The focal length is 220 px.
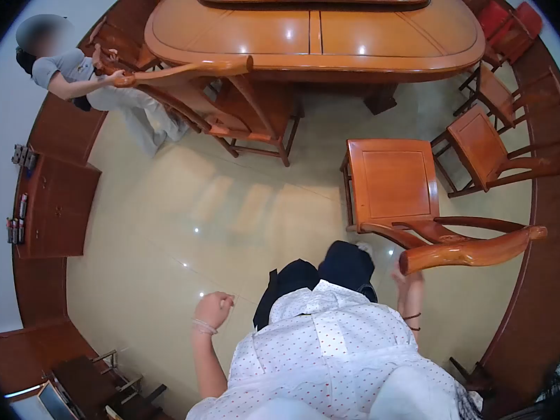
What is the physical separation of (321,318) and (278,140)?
841mm

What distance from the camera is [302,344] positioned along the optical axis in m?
0.21

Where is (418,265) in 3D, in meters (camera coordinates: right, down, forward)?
(0.211, 0.084, 0.270)

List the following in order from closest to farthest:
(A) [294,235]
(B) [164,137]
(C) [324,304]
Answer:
(C) [324,304], (A) [294,235], (B) [164,137]

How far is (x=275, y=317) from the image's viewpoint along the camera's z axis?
1.362 feet

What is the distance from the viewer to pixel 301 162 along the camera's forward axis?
1.40 m

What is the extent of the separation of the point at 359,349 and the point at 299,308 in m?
0.23

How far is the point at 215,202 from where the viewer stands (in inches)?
54.63

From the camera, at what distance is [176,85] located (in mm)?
507

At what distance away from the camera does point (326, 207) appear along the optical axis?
1296mm

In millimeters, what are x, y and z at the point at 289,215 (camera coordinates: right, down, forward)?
(55, 31, 1307)

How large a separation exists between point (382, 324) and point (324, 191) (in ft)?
3.82

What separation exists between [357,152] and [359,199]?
0.21 m

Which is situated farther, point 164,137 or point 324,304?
point 164,137

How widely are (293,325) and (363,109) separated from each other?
4.776ft

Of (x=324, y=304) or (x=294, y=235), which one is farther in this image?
(x=294, y=235)

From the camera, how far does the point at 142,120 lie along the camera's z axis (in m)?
1.24

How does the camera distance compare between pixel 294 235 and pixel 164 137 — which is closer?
pixel 294 235

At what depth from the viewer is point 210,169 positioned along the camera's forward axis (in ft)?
4.75

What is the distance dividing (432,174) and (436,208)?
0.16 m

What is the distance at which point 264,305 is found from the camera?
22.09 inches

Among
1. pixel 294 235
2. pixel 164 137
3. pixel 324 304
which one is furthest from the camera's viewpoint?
pixel 164 137

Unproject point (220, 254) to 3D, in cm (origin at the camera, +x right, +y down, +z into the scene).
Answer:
(-37.9, 28.0, 132.0)
